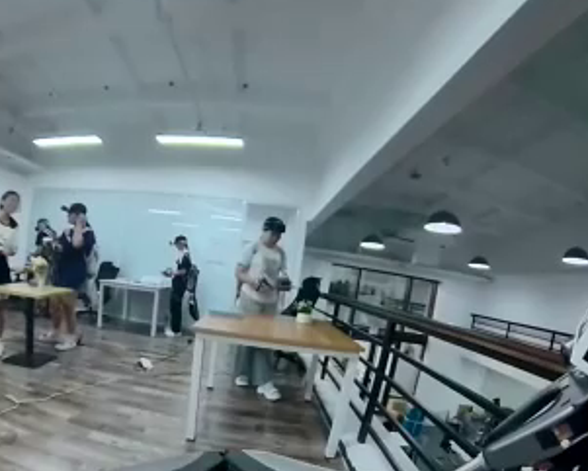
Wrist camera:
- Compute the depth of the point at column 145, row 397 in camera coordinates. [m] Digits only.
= 1.88
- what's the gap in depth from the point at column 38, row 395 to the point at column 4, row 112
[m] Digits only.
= 2.05
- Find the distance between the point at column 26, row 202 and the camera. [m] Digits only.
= 4.51
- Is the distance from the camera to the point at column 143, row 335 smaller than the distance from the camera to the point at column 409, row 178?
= Yes.
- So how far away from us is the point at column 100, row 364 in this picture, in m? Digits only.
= 2.30
